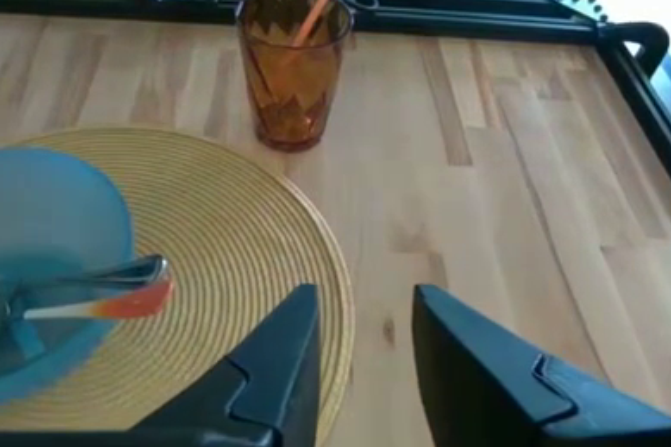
Relative to the end effector, the pale blue bowl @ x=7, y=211 falls on the left.
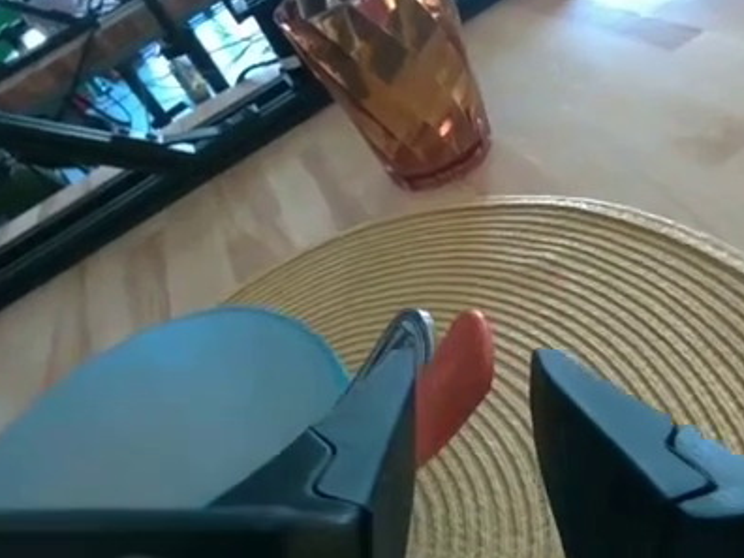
Relative to the end effector, the amber faceted cup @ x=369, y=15 falls on the left.
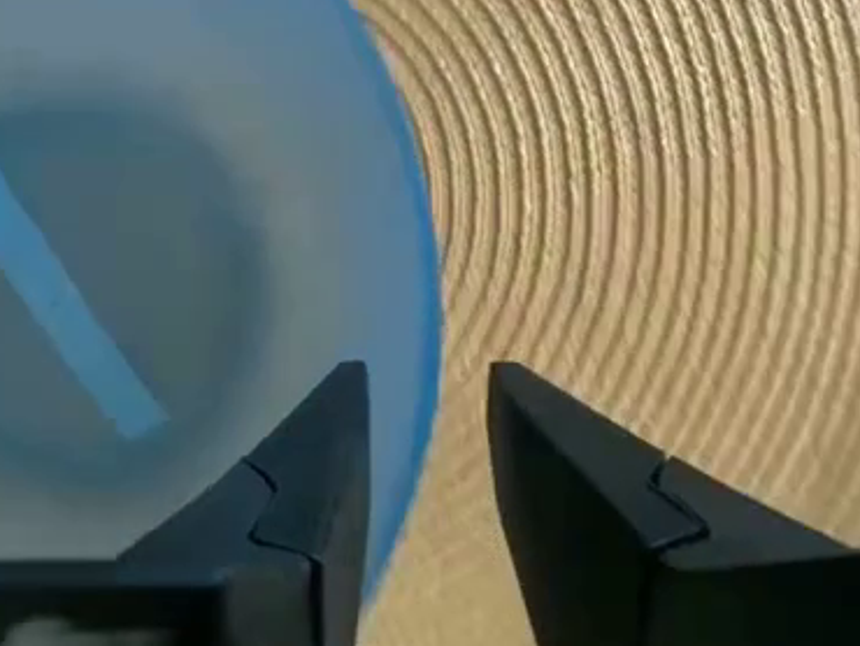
Relative to the end effector, the round woven placemat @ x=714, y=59 falls on the right.
